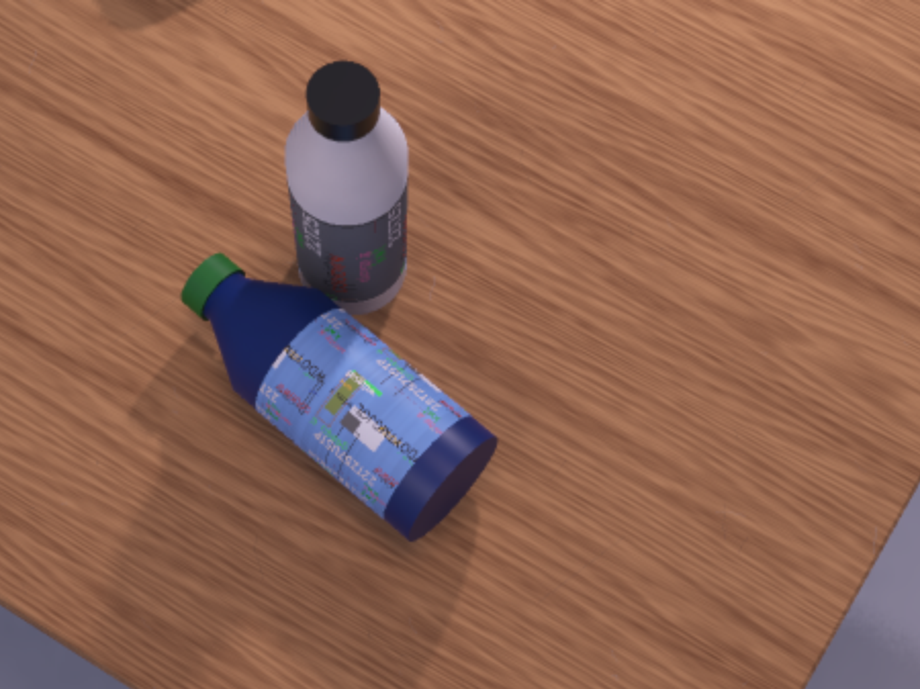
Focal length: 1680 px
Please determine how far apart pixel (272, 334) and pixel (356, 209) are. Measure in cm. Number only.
7
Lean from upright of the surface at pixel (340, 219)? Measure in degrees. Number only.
0
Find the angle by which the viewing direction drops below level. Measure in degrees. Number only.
66
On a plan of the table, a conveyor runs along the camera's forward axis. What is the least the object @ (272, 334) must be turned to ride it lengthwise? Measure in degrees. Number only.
53
